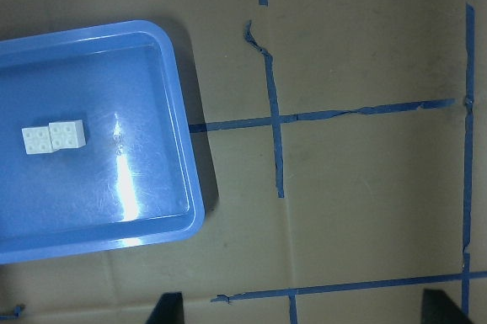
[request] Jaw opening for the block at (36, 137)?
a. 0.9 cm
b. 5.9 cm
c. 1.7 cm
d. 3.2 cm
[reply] d
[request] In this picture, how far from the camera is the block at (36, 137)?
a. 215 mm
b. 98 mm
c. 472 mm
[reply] c
